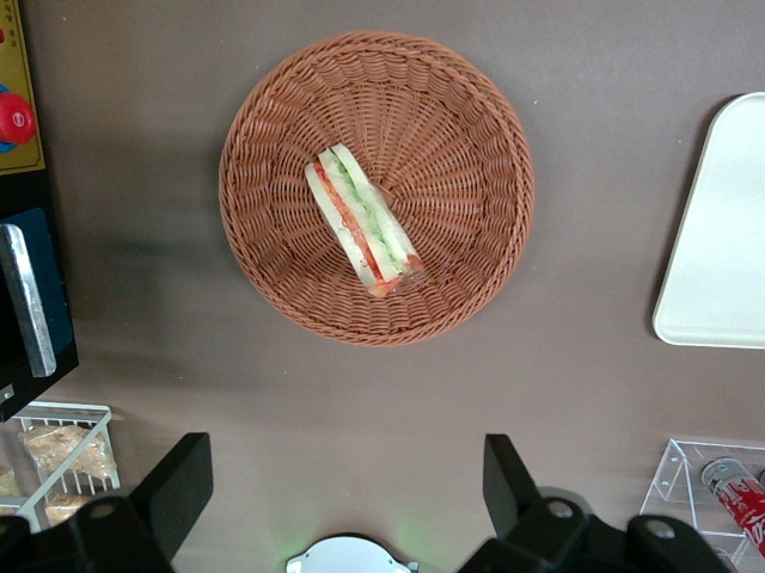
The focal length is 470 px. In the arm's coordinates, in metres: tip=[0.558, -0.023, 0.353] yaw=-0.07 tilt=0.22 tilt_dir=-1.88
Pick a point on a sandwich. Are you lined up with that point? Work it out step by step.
Sandwich: pixel (361, 221)
Where the gripper would land: (384, 248)
Gap right in the image ≈ -0.020 m
Gap up in the image ≈ 0.018 m
Image right, in the arm's axes = (cos(yaw), sin(yaw)) = (cos(-0.07), sin(-0.07)) = (0.998, -0.070)
Image up, in the arm's axes = (-sin(yaw), cos(yaw)) = (0.070, 0.998)
Move = gap right · image right + gap up · image up = -0.020 · (0.998, -0.070) + 0.018 · (0.070, 0.998) = (-0.019, 0.019) m
New position = tip + move = (0.558, -0.023) + (-0.019, 0.019) = (0.539, -0.004) m
Distance to move = √((-0.019)² + 0.019²) = 0.027 m
Lined up (within 0.02 m)? 0.027 ≥ 0.02, so no
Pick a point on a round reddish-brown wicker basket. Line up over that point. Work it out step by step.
Round reddish-brown wicker basket: pixel (275, 131)
Where the gripper would land: (384, 248)
Gap right in the image ≈ -0.108 m
Gap up in the image ≈ 0.090 m
Image right, in the arm's axes = (cos(yaw), sin(yaw)) = (cos(-0.07), sin(-0.07)) = (0.998, -0.070)
Image up, in the arm's axes = (-sin(yaw), cos(yaw)) = (0.070, 0.998)
Move = gap right · image right + gap up · image up = -0.108 · (0.998, -0.070) + 0.090 · (0.070, 0.998) = (-0.101, 0.097) m
New position = tip + move = (0.558, -0.023) + (-0.101, 0.097) = (0.457, 0.074) m
Distance to move = √((-0.101)² + 0.097²) = 0.140 m
Already lined up (within 0.02 m)? 0.140 ≥ 0.02, so no
